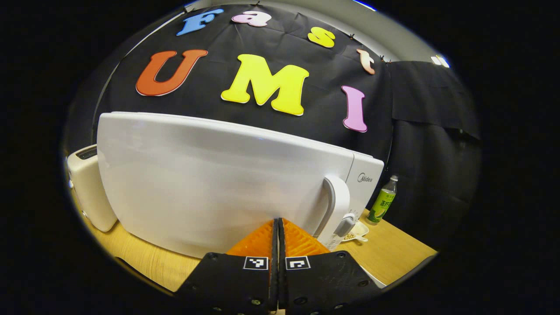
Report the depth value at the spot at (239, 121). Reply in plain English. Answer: The distance from the camera to the spot at (239, 121) comes out to 524 mm.
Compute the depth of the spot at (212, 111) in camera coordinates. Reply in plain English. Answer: The spot at (212, 111) appears at a camera distance of 479 mm.
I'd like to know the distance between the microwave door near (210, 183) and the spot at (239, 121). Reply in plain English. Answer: Measured in 3D, the distance from the microwave door near (210, 183) to the spot at (239, 121) is 469 mm.
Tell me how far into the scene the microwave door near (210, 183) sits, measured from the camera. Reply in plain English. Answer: The distance from the camera to the microwave door near (210, 183) comes out to 110 mm.
